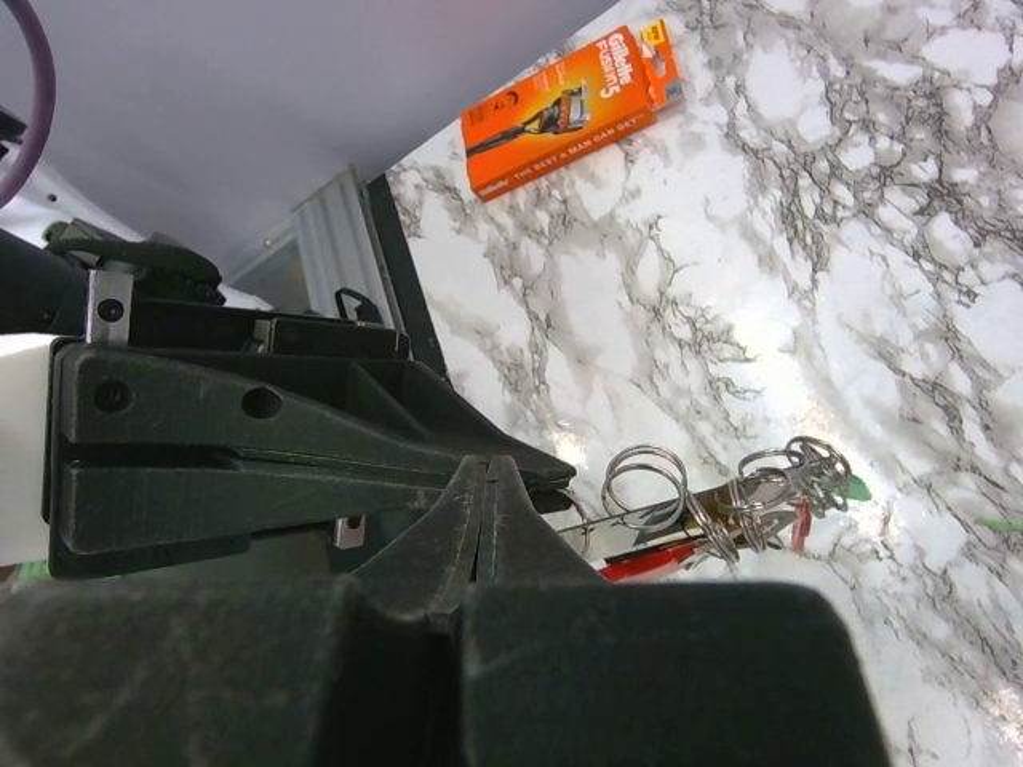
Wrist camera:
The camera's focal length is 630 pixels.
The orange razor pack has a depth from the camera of 55.0 cm.
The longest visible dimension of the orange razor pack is 20.2 cm.
